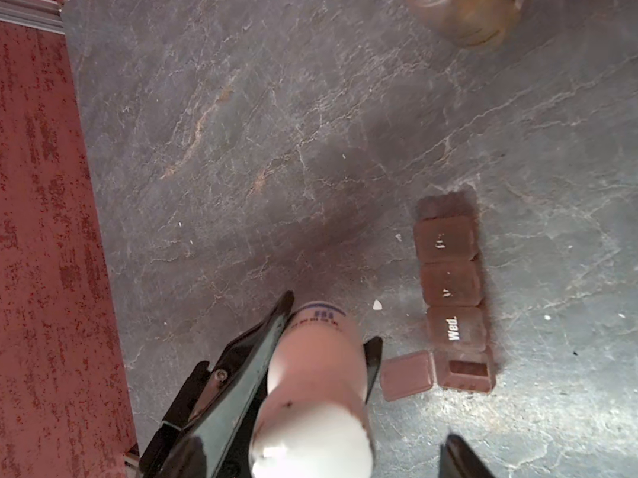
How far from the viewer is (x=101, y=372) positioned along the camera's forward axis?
69.4 cm

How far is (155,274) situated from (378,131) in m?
0.392

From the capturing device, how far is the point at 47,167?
665 mm

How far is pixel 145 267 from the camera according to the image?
0.579 meters

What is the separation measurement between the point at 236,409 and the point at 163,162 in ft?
1.383

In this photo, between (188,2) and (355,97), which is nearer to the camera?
(355,97)

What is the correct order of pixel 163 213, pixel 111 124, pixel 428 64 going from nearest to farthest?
pixel 428 64
pixel 163 213
pixel 111 124

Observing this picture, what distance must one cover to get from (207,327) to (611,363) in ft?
1.338

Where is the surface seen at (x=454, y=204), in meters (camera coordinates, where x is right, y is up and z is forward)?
(0.097, 0.023, 0.286)

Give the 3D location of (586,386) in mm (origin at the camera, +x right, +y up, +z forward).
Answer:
(166, -86, 249)

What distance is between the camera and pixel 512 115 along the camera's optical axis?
10.07 inches

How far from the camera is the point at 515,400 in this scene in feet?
0.911

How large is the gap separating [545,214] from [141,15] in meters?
0.512

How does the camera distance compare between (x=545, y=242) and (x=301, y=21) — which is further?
(x=301, y=21)

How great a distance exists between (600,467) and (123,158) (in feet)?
2.020

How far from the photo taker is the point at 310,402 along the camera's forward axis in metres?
0.099

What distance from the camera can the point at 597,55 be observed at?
0.738 ft

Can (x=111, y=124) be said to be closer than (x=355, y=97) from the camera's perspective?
No

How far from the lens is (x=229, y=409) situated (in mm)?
161

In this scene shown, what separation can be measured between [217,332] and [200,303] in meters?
0.042

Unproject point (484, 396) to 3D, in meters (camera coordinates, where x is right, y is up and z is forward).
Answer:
(0.120, -0.107, 0.291)

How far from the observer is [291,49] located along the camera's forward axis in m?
0.361

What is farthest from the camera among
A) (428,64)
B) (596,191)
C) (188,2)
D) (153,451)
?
(188,2)
